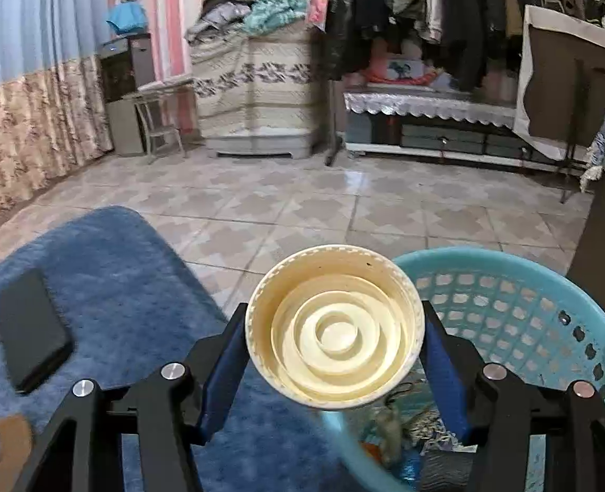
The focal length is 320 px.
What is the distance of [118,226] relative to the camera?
36.5 centimetres

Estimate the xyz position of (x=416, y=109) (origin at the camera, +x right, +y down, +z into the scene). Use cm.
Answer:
(65.0, -78.9, 166.9)

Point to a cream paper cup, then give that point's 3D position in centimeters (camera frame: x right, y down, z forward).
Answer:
[333, 325], at (1.0, 2.7, 10.8)

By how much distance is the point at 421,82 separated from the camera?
184.2 centimetres

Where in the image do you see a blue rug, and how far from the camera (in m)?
[134,273], 0.293 m

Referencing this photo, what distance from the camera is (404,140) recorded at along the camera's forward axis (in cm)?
179.4

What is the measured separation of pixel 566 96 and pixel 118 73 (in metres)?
3.144

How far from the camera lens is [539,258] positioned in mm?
1007

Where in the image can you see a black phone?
(32, 330)

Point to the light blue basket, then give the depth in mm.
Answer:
(595, 330), 186 mm

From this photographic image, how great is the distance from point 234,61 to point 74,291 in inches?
71.43

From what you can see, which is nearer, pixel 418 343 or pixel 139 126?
pixel 418 343

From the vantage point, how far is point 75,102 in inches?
80.02

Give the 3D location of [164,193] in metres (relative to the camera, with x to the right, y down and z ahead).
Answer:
(-0.792, -0.287, 1.712)

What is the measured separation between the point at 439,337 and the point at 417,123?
74.82 inches

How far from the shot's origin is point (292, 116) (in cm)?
181.3

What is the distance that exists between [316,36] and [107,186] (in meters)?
1.668

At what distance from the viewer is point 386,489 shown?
12.4 cm

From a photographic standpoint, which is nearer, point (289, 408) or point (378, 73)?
point (289, 408)

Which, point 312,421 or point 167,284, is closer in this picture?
point 312,421

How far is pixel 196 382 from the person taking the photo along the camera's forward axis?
0.075m
